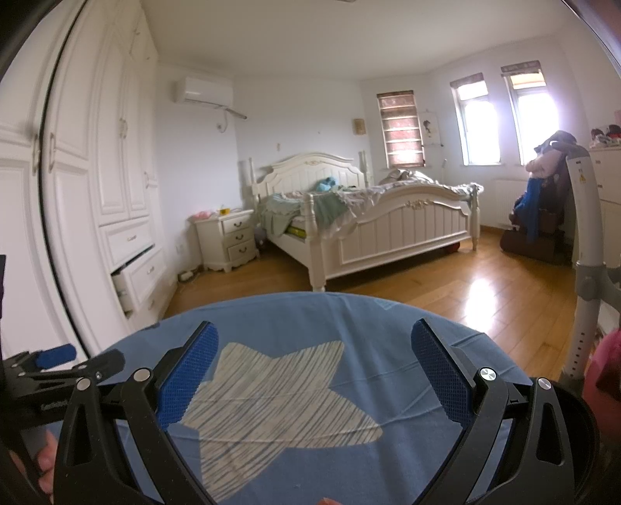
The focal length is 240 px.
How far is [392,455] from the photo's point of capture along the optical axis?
0.130 metres

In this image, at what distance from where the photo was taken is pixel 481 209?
9.316 feet

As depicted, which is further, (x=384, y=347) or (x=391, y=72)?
(x=391, y=72)

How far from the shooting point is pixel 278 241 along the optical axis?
244.3 centimetres

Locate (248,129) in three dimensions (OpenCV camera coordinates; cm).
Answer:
(-93.5, -190.3, 307.7)

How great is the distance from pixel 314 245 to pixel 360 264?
402 mm

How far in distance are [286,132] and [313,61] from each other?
4.120 ft

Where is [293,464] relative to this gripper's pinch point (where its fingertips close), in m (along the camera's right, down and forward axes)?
(-0.016, 0.122, 0.006)

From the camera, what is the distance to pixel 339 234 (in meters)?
1.538

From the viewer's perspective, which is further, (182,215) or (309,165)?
(309,165)

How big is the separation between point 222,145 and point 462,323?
3.293m

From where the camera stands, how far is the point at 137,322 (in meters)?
1.064

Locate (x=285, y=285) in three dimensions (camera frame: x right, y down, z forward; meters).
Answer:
(-0.216, 0.220, 1.977)

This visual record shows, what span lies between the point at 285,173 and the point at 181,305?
239.0cm

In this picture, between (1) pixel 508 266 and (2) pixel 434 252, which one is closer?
(1) pixel 508 266

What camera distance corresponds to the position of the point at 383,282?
1.774m

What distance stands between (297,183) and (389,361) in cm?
346.0

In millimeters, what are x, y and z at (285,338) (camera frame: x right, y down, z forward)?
(-34, 102, 298)

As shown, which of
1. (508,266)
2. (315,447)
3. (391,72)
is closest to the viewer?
(315,447)

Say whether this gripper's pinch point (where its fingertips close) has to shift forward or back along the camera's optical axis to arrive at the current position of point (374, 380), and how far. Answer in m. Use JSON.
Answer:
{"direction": "forward", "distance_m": 0.082}

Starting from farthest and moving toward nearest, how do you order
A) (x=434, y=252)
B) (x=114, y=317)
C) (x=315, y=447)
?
(x=434, y=252) → (x=114, y=317) → (x=315, y=447)

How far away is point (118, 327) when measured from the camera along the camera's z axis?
829 millimetres

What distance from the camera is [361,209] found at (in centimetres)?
149.7

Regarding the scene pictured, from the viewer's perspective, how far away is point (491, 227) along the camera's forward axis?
8.919 feet

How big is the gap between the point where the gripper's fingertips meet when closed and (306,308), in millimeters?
238

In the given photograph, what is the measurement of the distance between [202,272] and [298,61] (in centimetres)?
325.6

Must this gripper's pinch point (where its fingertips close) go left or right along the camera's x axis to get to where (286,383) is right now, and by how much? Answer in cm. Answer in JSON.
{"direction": "left", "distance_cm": 2.8}
